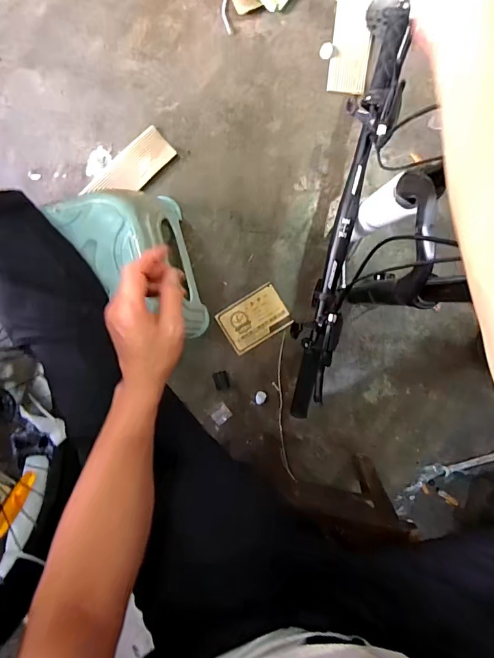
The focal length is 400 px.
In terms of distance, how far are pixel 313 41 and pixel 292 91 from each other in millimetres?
95

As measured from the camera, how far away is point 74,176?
2.628 ft

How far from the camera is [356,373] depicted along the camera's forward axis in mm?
814

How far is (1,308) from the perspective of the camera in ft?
1.681

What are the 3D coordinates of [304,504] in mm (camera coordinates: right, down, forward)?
(86, 261, 602)

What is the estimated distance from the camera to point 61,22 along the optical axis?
0.778 meters

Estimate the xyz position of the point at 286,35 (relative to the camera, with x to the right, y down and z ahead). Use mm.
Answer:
(74, -555, 762)

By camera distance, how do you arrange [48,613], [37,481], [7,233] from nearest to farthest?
1. [48,613]
2. [7,233]
3. [37,481]

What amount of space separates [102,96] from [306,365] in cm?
64.9

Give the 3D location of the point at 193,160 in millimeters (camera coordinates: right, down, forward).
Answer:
(-103, -327, 782)

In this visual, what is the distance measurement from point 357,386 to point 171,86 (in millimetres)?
694

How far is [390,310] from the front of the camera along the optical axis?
0.789 metres

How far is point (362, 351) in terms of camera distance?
2.652 feet

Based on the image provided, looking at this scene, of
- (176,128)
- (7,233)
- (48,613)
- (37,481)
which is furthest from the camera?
(176,128)

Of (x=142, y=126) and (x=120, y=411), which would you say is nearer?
(x=120, y=411)

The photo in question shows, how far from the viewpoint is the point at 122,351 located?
16.76 inches

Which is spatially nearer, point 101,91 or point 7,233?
point 7,233

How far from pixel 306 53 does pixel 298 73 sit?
39 millimetres

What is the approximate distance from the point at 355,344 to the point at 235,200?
369 mm

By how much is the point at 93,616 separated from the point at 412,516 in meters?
0.658

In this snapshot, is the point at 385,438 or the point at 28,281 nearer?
the point at 28,281

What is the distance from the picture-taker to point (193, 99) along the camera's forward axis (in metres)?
0.779

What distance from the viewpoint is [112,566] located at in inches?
15.21
